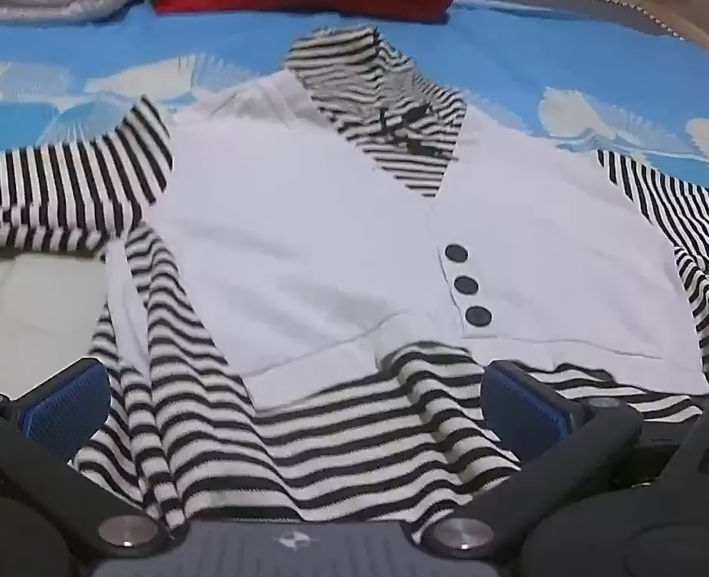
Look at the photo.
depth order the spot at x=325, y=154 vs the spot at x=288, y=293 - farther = spot at x=325, y=154
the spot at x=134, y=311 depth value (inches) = 14.1
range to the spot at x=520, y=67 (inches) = 34.2
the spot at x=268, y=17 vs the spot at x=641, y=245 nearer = spot at x=641, y=245
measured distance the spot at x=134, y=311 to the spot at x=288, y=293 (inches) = 4.4
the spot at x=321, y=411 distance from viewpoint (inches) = 13.7
